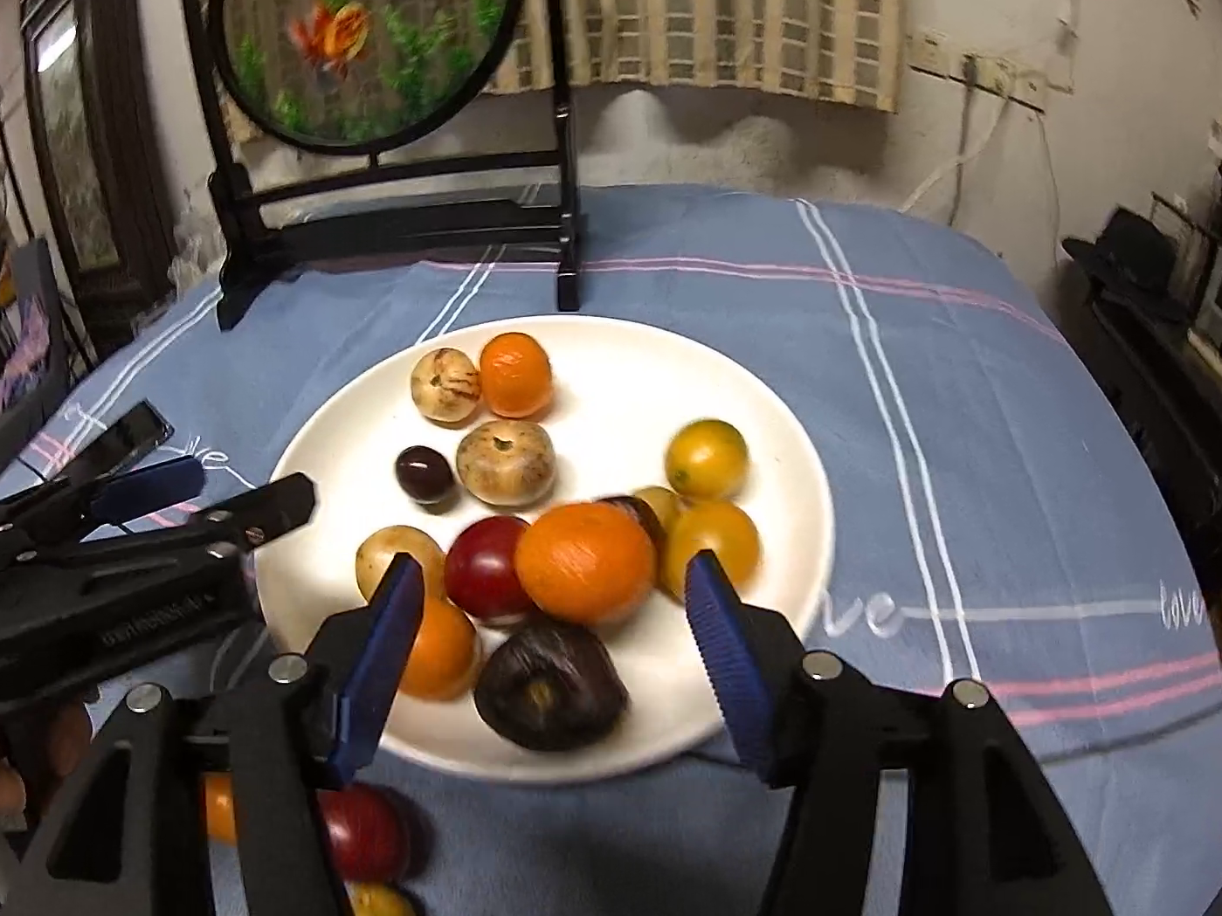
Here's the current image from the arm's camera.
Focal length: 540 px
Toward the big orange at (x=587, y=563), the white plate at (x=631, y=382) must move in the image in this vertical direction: down.
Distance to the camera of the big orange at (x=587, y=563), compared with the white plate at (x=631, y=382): closer.
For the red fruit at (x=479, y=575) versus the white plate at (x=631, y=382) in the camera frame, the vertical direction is down.
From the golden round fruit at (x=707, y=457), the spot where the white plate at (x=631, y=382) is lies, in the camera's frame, 0.022 m left, 0.038 m up and 0.079 m forward.
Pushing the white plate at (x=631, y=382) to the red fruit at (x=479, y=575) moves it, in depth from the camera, closer
